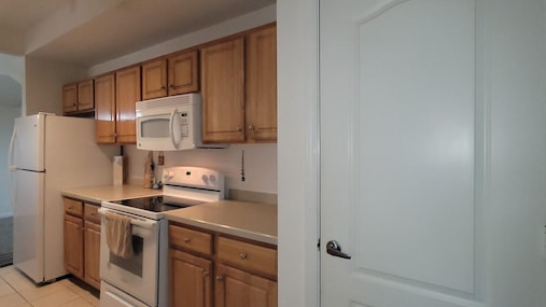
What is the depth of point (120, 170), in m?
3.162
